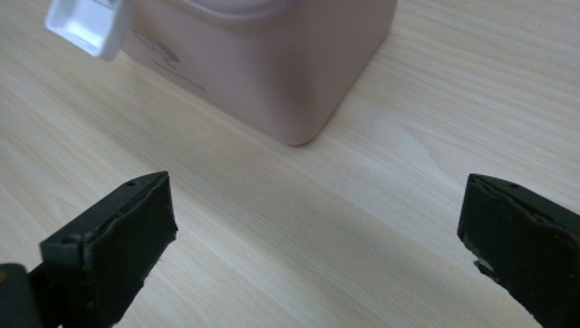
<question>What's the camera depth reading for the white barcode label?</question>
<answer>This image doesn't seem to have a white barcode label in it.</answer>
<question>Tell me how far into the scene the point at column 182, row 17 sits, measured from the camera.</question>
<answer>About 5.3 inches.</answer>
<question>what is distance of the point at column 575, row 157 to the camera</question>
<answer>It's roughly 7.4 inches from the lens.</answer>
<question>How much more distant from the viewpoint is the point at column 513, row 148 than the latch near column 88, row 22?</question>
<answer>1.9 inches more distance.</answer>
